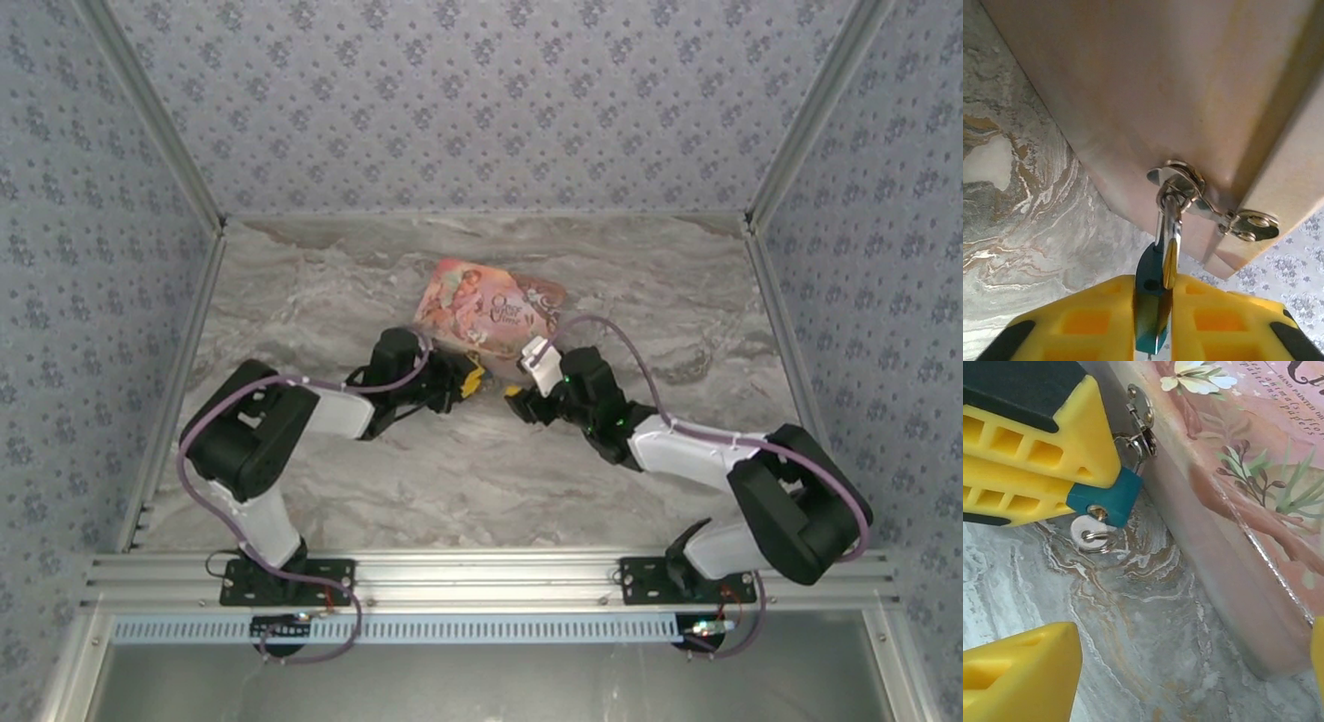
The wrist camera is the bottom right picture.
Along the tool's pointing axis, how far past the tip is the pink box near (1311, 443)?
6.7 centimeters

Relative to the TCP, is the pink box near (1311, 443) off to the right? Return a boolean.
True

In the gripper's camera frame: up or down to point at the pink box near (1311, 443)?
Up

